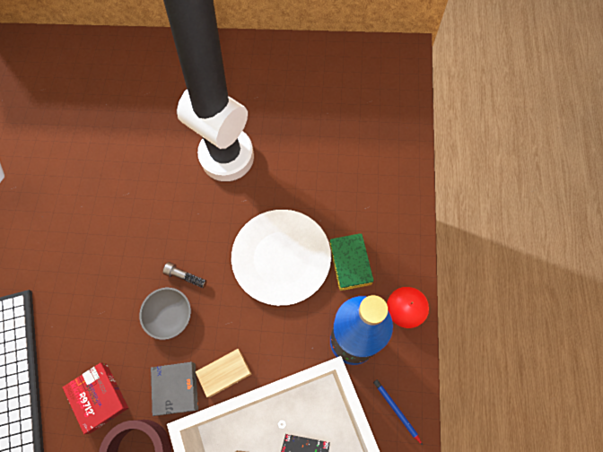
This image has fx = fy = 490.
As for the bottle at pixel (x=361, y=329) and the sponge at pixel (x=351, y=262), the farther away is the sponge.
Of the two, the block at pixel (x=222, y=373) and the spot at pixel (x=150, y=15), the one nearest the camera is the block at pixel (x=222, y=373).
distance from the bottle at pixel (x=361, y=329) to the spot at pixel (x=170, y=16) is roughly 18 inches
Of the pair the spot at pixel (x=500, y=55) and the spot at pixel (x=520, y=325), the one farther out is the spot at pixel (x=500, y=55).
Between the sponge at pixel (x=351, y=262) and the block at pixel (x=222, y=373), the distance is 11 inches.
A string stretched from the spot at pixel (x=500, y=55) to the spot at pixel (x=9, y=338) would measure 83 inches.
